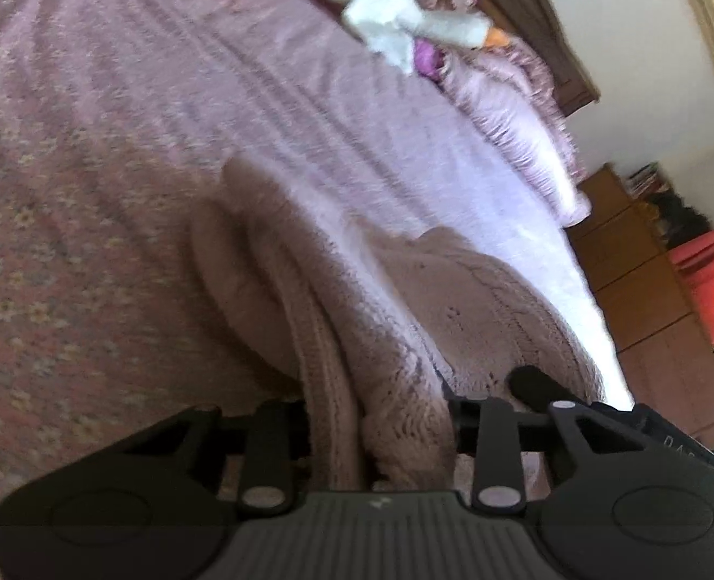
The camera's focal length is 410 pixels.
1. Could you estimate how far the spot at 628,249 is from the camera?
1.739 m
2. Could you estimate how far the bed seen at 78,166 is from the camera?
0.176 m
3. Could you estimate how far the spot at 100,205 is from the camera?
0.178 m
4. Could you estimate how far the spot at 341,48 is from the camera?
0.618 m
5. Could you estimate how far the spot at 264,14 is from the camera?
0.487 m
